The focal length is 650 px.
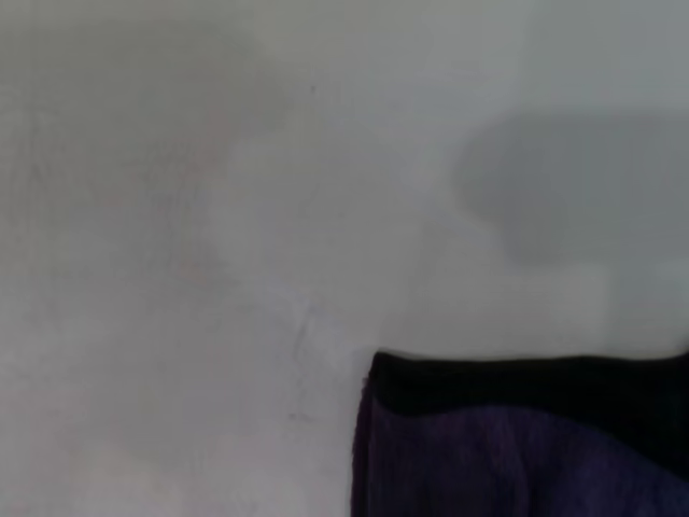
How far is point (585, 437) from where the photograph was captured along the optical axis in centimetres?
25.4

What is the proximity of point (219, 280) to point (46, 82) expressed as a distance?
9.4cm

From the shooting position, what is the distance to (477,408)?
24.9 cm

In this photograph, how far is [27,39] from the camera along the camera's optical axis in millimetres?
236

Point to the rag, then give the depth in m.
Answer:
(517, 446), 0.249 m

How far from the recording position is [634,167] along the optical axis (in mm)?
253

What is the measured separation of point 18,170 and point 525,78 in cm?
18.9

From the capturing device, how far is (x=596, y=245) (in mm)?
252

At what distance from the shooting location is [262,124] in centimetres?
24.4

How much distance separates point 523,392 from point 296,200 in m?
0.114

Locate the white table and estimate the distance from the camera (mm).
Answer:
(216,215), 242 mm

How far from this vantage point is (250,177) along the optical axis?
24.3 cm

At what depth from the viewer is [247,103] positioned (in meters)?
0.244

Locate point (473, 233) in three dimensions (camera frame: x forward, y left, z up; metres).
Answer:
(0.249, -0.046, 0.010)

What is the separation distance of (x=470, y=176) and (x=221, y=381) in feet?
0.398

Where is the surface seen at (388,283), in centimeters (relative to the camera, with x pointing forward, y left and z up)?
(24.6, -1.4, -0.9)
